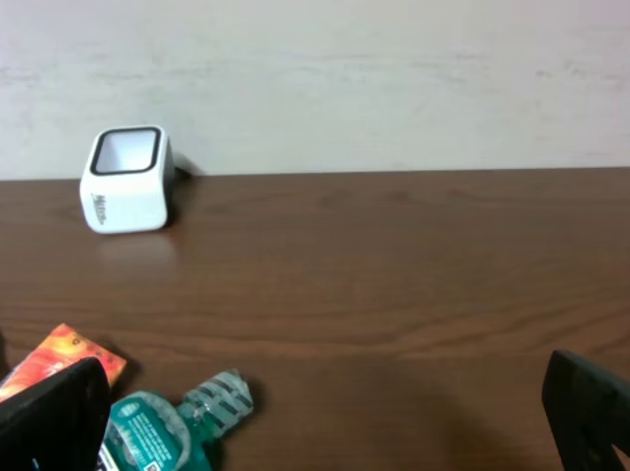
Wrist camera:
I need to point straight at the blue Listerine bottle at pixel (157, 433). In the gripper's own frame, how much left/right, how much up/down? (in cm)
Left: 8.4 centimetres / down: 11.4 centimetres
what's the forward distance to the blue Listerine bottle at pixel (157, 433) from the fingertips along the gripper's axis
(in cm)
Approximately 8.9 centimetres
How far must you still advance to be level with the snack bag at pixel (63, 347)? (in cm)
Approximately 14.6 centimetres
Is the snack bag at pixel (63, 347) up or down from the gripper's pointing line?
Down
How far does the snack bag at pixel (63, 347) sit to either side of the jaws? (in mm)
Left: 164 millimetres
